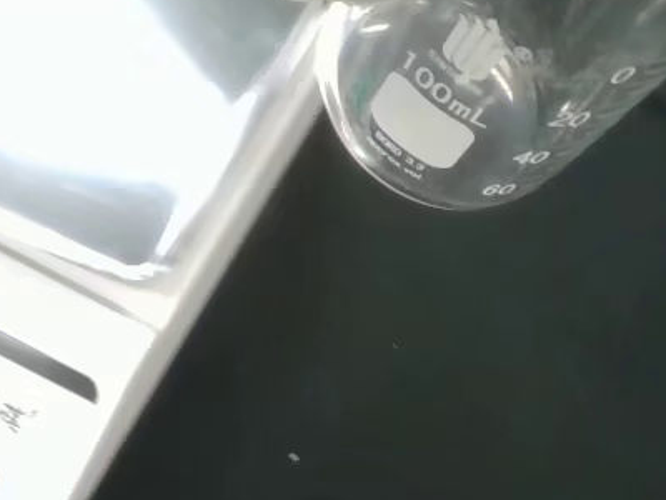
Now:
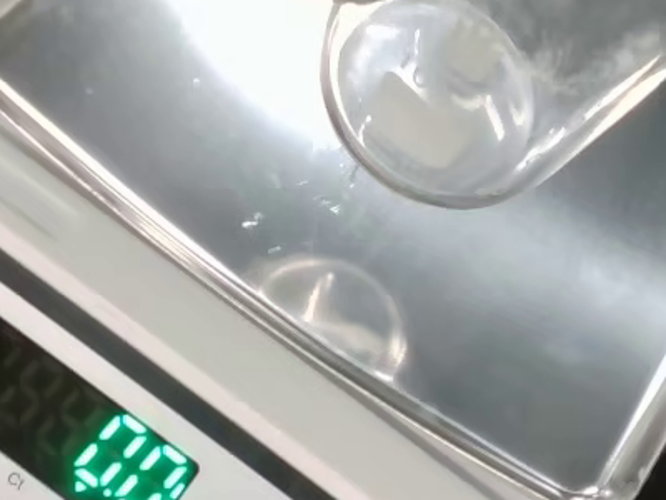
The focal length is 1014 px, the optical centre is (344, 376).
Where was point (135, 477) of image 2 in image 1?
out of view
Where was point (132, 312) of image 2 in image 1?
out of view
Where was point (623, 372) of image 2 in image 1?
[174, 181]
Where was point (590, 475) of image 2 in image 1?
[146, 255]
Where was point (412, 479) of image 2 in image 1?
[17, 285]
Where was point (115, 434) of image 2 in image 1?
out of view
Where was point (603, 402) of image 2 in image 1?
[158, 204]
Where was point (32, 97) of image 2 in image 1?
out of view
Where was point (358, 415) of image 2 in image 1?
out of view
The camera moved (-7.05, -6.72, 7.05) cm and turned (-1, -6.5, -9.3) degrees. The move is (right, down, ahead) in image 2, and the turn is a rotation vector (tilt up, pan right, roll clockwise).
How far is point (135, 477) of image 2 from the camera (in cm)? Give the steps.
Match in image 1: out of view, so can't triangulate
Depth ≈ 23.5 cm
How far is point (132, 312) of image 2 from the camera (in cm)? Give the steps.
Match in image 1: out of view, so can't triangulate
Depth ≈ 23.5 cm
